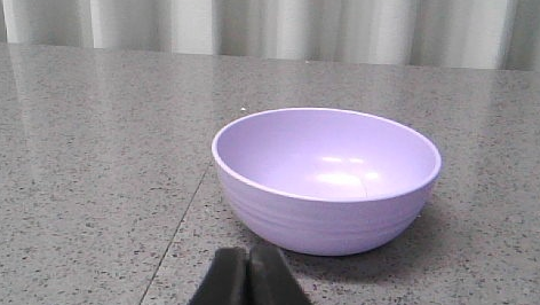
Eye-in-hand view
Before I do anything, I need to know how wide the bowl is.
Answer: Around 11.5 centimetres across.
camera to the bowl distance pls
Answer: I'd estimate 38.7 centimetres.
